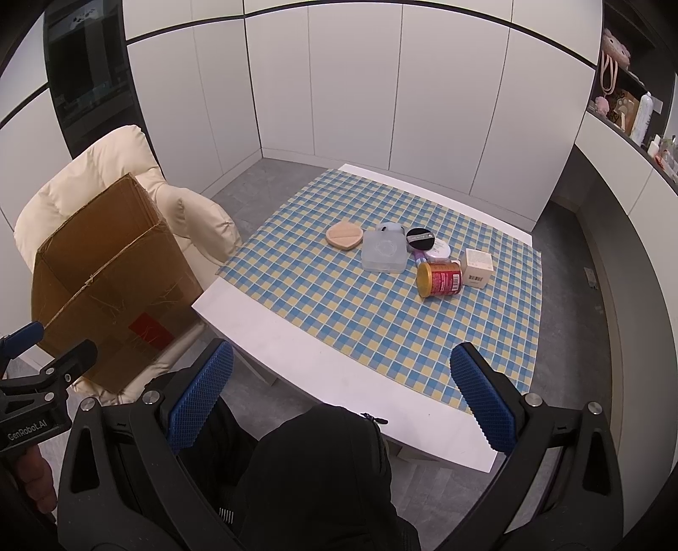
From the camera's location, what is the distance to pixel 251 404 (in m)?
0.70

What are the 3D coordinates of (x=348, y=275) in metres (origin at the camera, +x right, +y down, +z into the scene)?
(0.016, 0.015, 0.449)

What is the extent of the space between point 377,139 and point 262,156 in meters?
0.85

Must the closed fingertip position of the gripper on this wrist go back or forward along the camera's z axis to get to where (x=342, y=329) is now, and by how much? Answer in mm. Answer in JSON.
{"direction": "forward", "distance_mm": 255}

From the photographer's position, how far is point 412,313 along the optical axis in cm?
40.0

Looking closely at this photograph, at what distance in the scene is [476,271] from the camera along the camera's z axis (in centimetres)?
40.0

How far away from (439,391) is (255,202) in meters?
1.29

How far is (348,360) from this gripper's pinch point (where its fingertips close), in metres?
0.24

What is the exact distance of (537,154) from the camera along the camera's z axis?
0.90 metres

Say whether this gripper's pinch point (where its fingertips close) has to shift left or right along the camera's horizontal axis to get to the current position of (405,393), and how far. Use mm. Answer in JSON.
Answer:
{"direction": "right", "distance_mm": 88}

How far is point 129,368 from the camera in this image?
331 mm

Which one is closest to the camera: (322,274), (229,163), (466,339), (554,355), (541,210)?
(466,339)

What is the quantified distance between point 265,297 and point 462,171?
1.20 metres

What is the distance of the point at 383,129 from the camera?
1.20 m

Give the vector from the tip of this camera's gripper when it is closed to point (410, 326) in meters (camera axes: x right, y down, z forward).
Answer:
(0.108, 0.055, 0.257)

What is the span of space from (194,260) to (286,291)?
10.68 inches

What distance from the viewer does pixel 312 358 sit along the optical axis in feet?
1.16

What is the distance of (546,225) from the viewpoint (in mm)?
1255

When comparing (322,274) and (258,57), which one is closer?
(322,274)

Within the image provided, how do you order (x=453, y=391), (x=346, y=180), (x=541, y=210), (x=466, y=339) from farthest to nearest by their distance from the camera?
(x=541, y=210) > (x=346, y=180) > (x=466, y=339) > (x=453, y=391)

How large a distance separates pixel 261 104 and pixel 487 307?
1.61 metres

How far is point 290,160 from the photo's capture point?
5.274ft

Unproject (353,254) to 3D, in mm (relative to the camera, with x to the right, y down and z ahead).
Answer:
(25, -21, 478)

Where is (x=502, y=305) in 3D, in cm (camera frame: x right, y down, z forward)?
(29.3, 7.0, 40.3)

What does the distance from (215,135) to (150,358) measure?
1.28m

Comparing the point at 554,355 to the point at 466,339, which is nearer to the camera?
the point at 466,339
